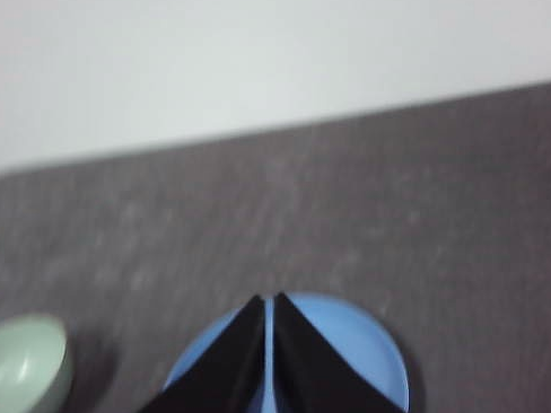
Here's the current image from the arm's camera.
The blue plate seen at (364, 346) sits 431 millimetres from the camera.
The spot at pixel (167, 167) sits 830 millimetres from the camera.
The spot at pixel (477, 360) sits 406 millimetres from the camera.
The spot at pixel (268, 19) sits 735 millimetres from the camera.
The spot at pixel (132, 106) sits 868 millimetres from the camera.
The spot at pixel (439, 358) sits 415 millimetres from the camera.
